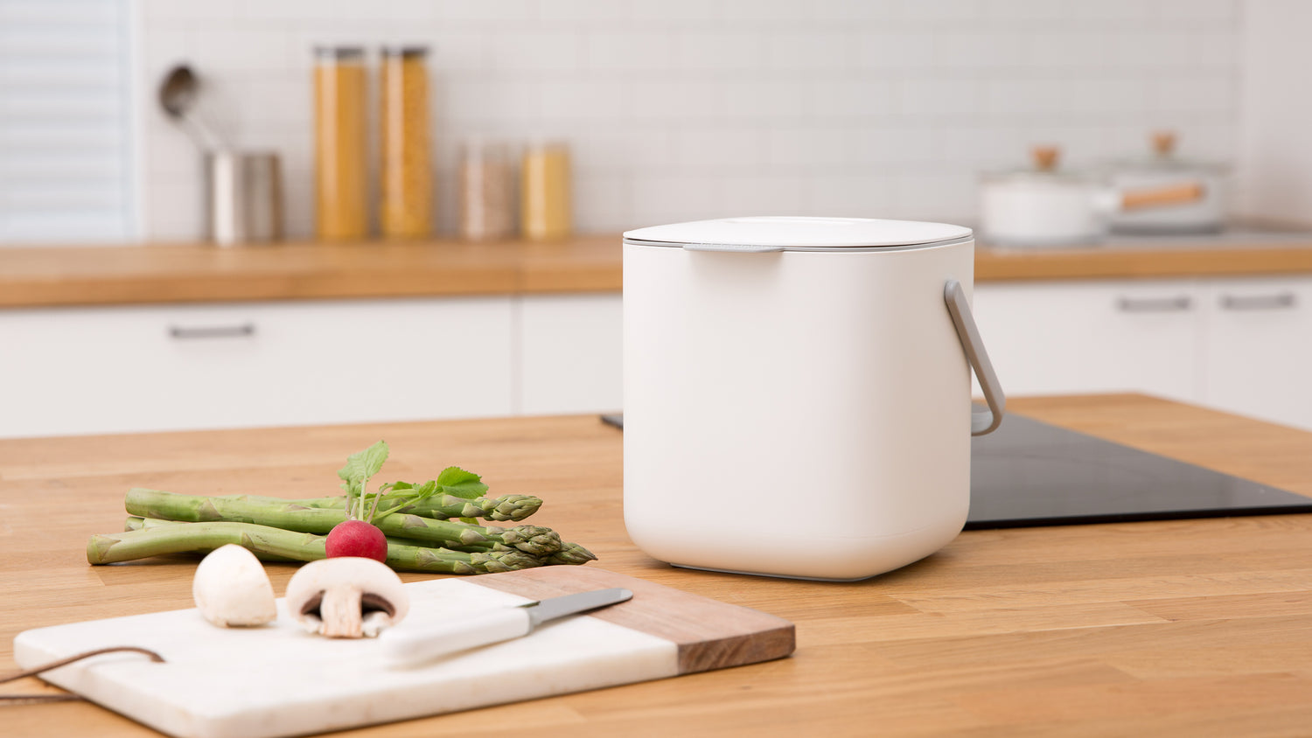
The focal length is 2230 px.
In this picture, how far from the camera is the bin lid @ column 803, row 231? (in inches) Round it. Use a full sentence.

From where the picture was taken, the bin lid @ column 803, row 231 is about 43 in away.

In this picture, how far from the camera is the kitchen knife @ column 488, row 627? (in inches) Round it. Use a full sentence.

From where the picture was taken, the kitchen knife @ column 488, row 627 is about 38 in away.

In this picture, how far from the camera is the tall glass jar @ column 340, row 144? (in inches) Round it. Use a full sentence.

From where the picture was taken, the tall glass jar @ column 340, row 144 is about 115 in away.

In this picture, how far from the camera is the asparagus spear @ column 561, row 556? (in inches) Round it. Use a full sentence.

From where the picture was taken, the asparagus spear @ column 561, row 556 is about 44 in away.

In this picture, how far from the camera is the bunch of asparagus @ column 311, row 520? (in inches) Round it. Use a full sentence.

From where the picture was taken, the bunch of asparagus @ column 311, row 520 is about 45 in away.

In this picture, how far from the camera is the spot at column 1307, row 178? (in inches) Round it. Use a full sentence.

From where the picture was taken, the spot at column 1307, row 178 is about 128 in away.

